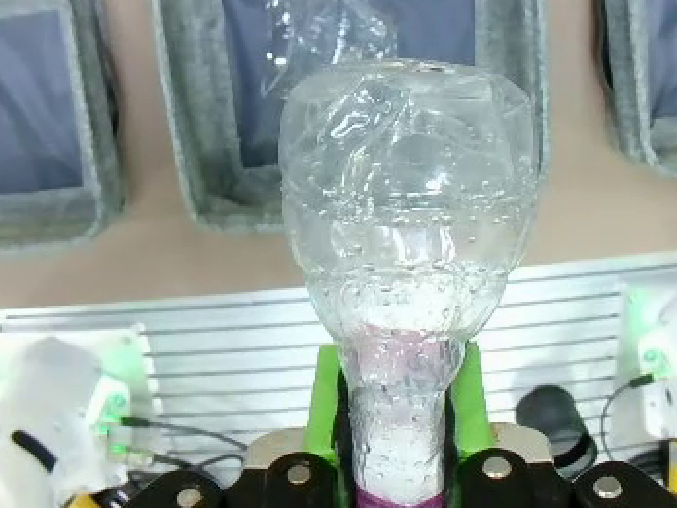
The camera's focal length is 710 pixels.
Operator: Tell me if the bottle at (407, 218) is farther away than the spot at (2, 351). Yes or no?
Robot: no
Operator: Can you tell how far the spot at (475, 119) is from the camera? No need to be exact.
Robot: roughly 13 centimeters
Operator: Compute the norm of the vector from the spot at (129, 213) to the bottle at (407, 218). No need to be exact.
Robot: roughly 54 centimeters
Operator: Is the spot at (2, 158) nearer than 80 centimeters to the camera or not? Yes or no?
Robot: yes
